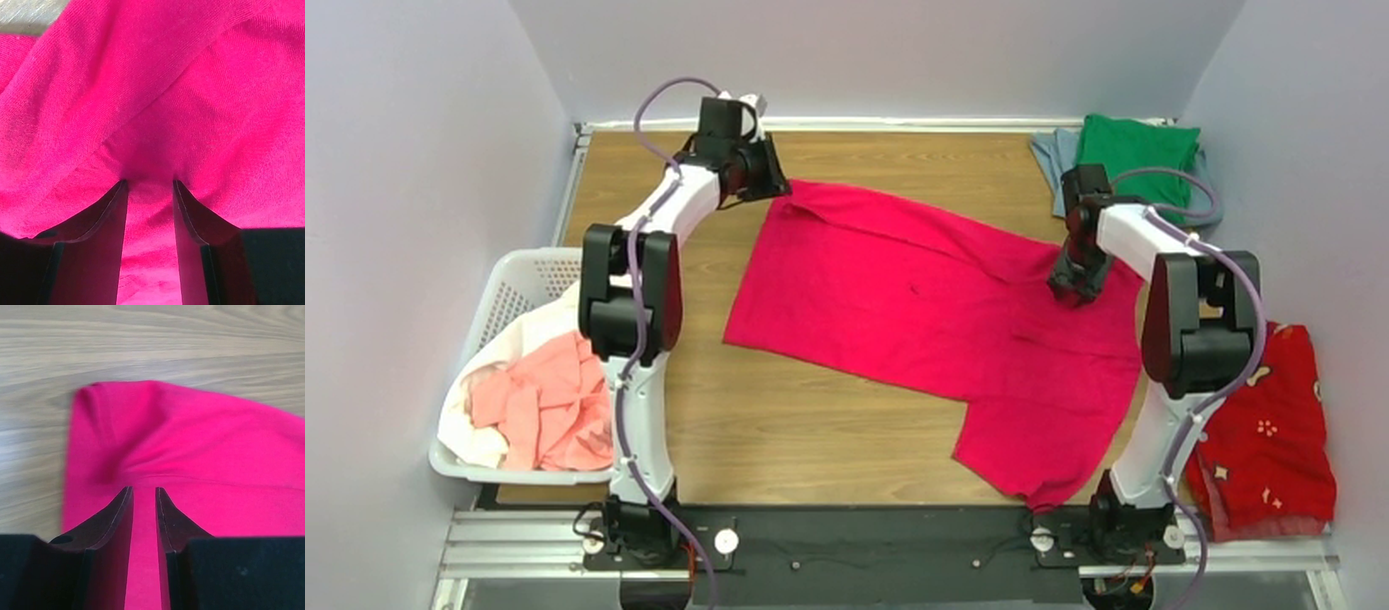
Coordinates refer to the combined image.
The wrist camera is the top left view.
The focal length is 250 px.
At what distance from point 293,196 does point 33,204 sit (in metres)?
0.155

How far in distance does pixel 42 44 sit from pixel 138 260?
0.148 metres

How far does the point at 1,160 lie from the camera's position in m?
0.125

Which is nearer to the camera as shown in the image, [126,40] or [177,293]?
[126,40]

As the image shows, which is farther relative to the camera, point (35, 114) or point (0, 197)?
point (0, 197)

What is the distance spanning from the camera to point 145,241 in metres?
0.165

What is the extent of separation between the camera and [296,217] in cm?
16.3

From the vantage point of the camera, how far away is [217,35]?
104 mm

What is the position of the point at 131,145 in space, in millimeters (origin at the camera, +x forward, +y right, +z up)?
(130, -11, 3)

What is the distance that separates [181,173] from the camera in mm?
140

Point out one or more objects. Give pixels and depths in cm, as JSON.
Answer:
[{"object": "cloth", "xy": [208, 95], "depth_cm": 11.7}]

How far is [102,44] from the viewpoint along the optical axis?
10.5 centimetres

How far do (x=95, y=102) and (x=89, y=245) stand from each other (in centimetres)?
6.8

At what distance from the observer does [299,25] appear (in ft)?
0.338

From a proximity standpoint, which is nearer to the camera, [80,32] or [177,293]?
[80,32]

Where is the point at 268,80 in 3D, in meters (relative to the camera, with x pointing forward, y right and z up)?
(0.115, 0.054, 0.034)

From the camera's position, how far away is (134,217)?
15.7cm

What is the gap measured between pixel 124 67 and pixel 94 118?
0.028 meters
